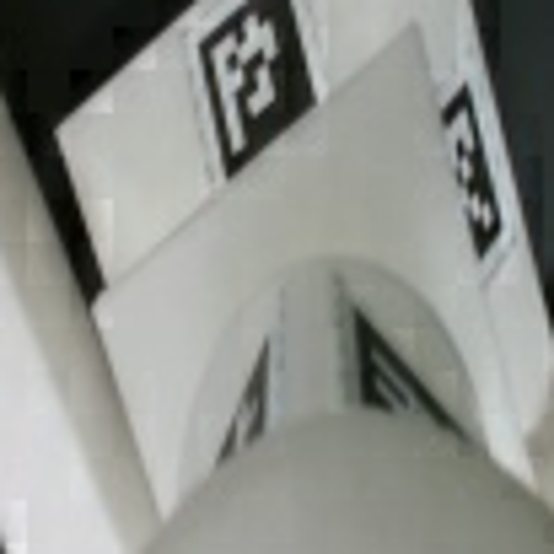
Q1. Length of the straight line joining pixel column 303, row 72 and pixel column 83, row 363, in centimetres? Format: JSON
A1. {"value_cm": 5.7}

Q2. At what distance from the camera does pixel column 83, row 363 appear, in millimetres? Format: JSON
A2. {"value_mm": 176}

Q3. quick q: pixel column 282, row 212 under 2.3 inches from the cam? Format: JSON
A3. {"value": false}

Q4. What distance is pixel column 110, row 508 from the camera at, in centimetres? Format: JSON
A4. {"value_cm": 17.8}

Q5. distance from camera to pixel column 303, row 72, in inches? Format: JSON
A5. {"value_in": 6.9}

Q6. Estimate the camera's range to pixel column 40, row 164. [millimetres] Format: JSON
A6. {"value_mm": 195}

